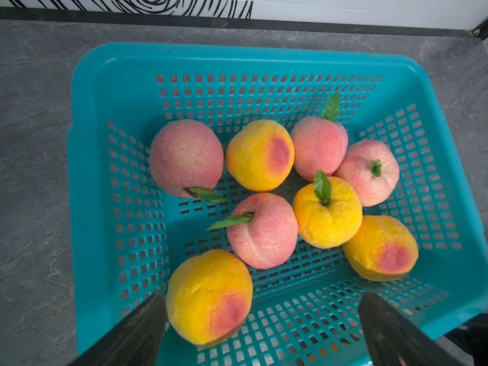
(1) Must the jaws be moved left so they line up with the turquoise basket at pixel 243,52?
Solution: yes
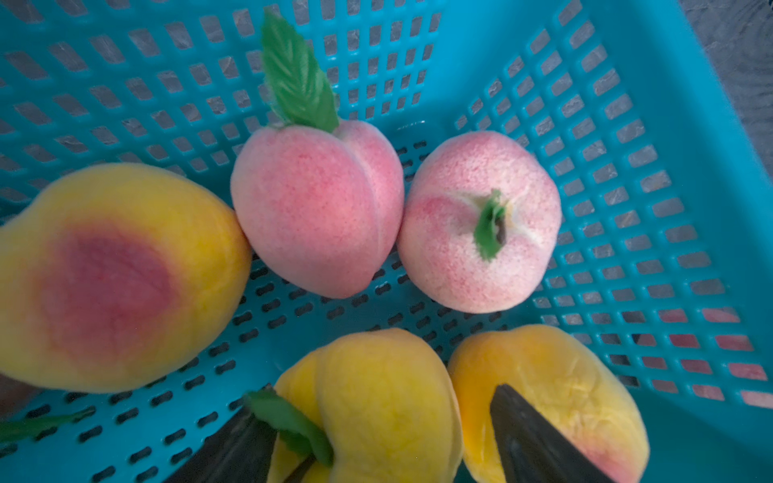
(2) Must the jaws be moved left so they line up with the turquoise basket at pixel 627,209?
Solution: no
